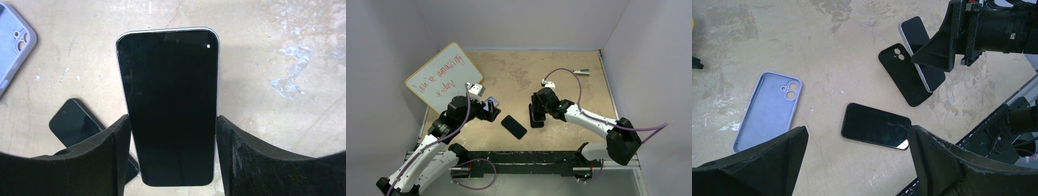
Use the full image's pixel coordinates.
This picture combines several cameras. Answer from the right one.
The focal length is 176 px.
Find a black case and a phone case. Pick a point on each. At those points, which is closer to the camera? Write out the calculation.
Black case: pixel (900, 73), depth ≈ 41.1 cm
Phone case: pixel (767, 110), depth ≈ 30.7 cm
Depths: 30.7 < 41.1
Closer to the camera: phone case
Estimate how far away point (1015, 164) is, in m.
0.440
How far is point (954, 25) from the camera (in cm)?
23.7
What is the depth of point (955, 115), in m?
0.434
